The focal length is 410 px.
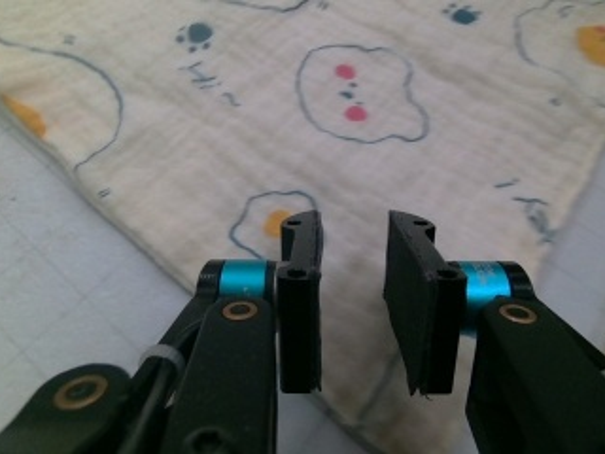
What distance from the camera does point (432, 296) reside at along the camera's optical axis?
0.234ft

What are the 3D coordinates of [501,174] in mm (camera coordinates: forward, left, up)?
(145, -72, 19)

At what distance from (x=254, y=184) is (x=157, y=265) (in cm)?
4.1

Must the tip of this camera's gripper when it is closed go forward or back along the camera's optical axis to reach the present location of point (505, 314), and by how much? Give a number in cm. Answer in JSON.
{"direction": "back", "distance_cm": 4.5}

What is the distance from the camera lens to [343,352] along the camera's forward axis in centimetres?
11.4

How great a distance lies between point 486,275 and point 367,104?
0.327 feet

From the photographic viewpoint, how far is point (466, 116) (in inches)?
6.21

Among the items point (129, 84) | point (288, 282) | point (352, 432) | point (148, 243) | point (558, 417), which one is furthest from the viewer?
point (129, 84)

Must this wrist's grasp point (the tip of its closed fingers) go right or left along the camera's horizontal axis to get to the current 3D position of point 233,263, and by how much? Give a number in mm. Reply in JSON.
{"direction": "left", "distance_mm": 27}

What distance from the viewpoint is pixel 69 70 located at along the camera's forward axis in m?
0.163

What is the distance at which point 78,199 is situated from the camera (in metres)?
0.135

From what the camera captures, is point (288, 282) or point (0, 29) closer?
point (288, 282)

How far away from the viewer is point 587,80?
170mm

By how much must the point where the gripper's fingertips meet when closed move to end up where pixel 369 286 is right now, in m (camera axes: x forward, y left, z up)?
(0.010, -0.007, -0.010)

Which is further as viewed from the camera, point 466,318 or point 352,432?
point 352,432

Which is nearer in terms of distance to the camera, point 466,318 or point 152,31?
point 466,318

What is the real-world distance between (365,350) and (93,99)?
13.4 centimetres

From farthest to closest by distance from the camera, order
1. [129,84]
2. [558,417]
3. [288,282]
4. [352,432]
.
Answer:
[129,84] > [352,432] > [288,282] > [558,417]

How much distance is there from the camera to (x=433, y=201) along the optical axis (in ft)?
0.454

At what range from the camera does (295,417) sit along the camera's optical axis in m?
0.106

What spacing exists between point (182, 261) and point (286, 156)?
5.1cm

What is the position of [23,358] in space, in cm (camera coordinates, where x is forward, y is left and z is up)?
(11.1, 7.4, -3.5)

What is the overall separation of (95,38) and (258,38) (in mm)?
67

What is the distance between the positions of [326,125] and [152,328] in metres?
0.091

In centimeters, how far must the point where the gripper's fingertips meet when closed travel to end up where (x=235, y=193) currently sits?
4.7

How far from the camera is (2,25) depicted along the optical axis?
17.4 cm

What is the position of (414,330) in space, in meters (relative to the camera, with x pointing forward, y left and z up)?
(0.079, -0.022, -0.020)
